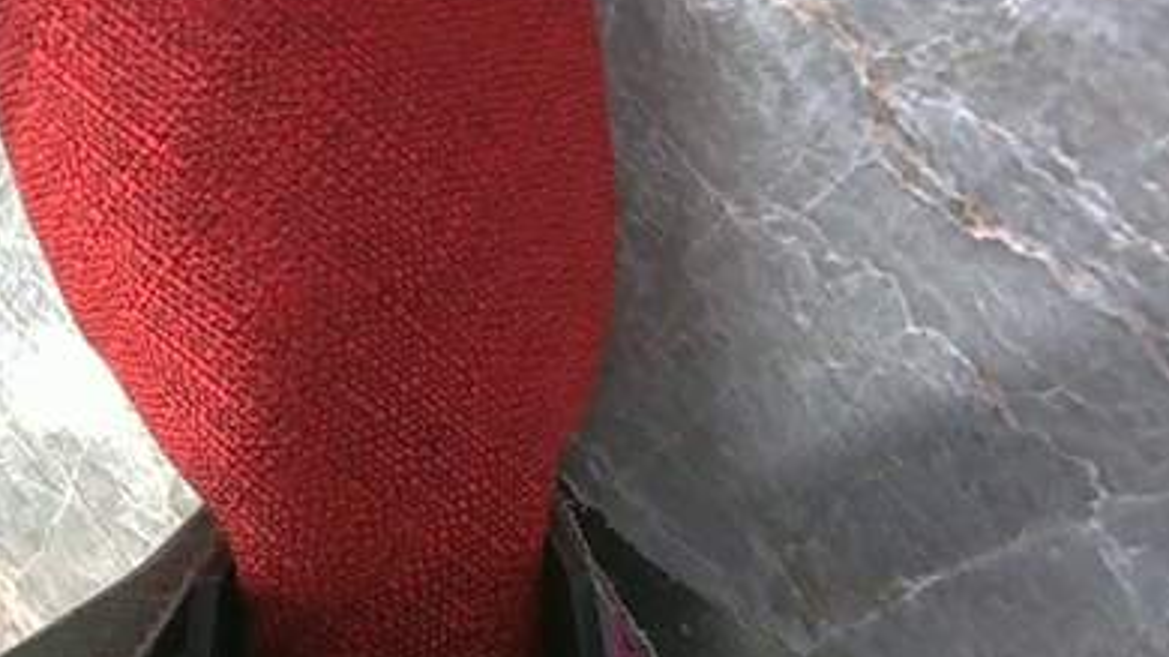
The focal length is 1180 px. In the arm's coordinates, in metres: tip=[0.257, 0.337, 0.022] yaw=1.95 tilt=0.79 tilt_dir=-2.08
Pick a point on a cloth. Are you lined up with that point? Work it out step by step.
Cloth: at (298, 67)
Going straight down, the gripper lands at: (452, 469)
Gap right in the image ≈ 0.013 m, ignoring height (the point only appears left of the landing spot because of the viewpoint)
Gap up in the image ≈ 0.056 m
Image right, in the arm's axes = (cos(yaw), sin(yaw)) = (cos(1.95), sin(1.95)) = (-0.370, 0.929)
Image up, in the arm's axes = (-sin(yaw), cos(yaw)) = (-0.929, -0.370)
Move = gap right × image right + gap up × image up = 0.013 × (-0.370, 0.929) + 0.056 × (-0.929, -0.370) = (-0.057, -0.009) m
New position = tip + move = (0.257, 0.337) + (-0.057, -0.009) = (0.200, 0.328) m
Length of the move = √((-0.057)² + (-0.009)²) = 0.058 m
Lined up (within 0.02 m)? 0.058 ≥ 0.02, so no
